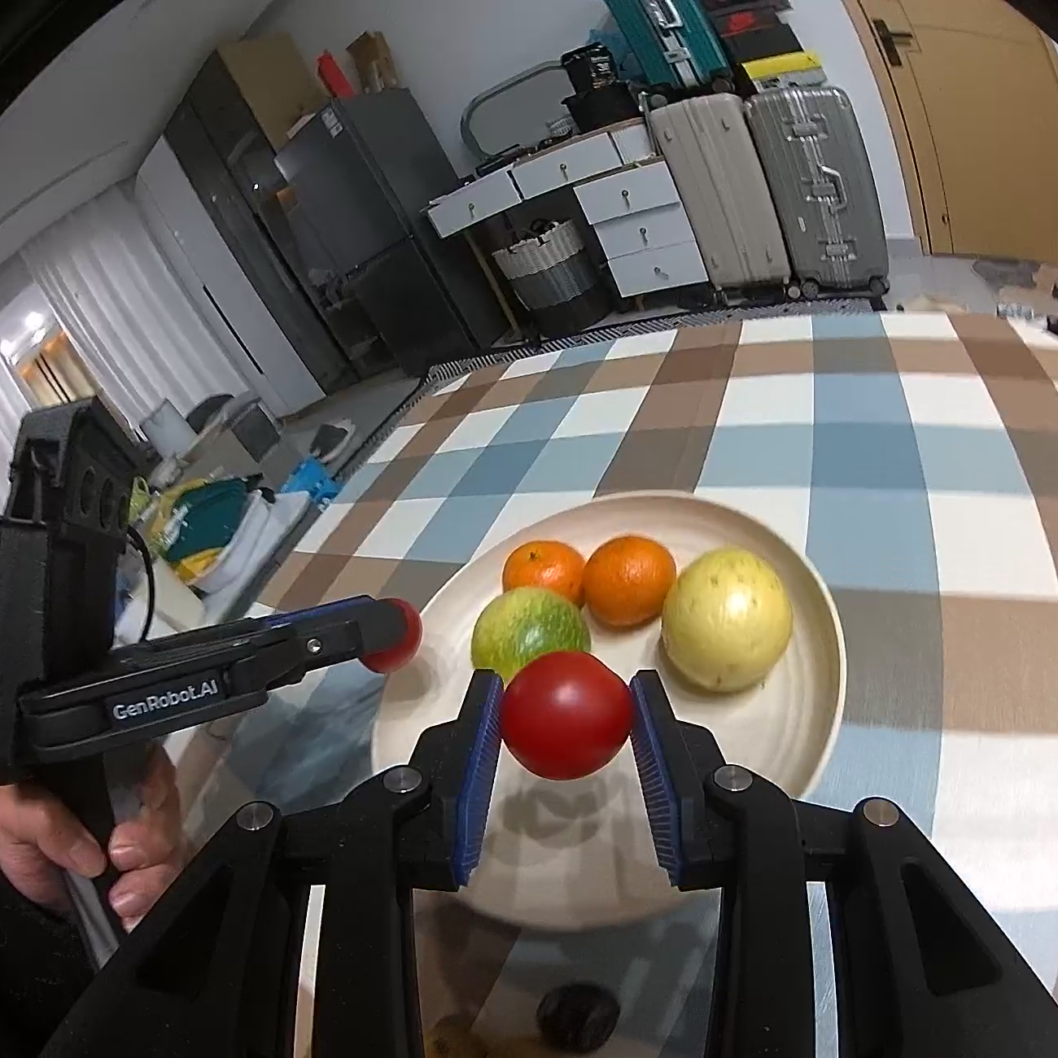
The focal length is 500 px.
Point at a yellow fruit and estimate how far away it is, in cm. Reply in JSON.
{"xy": [727, 615], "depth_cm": 16.7}
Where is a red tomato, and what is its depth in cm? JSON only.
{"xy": [565, 710], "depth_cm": 11.0}
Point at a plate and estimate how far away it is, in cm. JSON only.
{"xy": [570, 857], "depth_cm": 16.8}
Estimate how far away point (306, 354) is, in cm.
293.2
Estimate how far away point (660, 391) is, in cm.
39.7
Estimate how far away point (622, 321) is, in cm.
197.5
